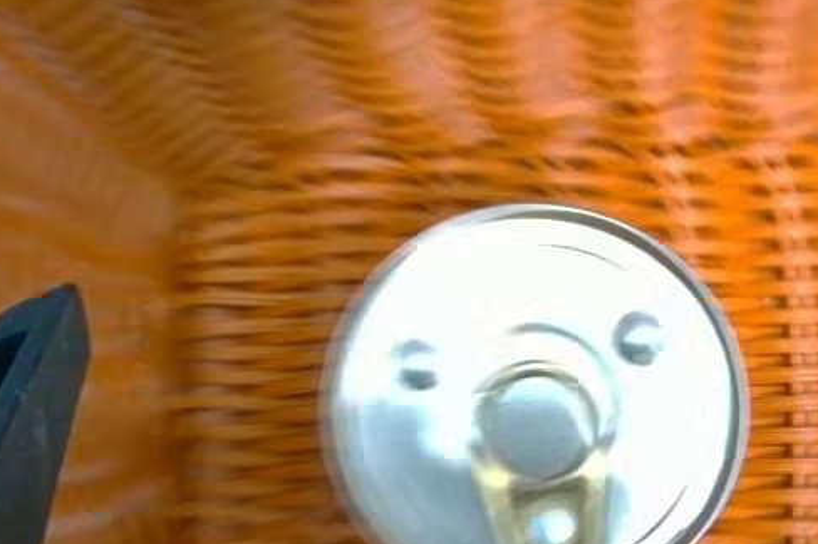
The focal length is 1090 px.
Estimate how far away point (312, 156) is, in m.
0.228
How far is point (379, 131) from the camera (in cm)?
22.4
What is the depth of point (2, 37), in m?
0.177
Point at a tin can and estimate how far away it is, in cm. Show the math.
Location: (532, 392)
Edge pixels: (324, 409), (746, 409)
Span in the image = 746 - 324 = 422 px
Physical span ≈ 7.3 cm
Distance from the camera = focal length × physical span / span in the image = 1090 × 7.3 / 422 = 18.9 cm
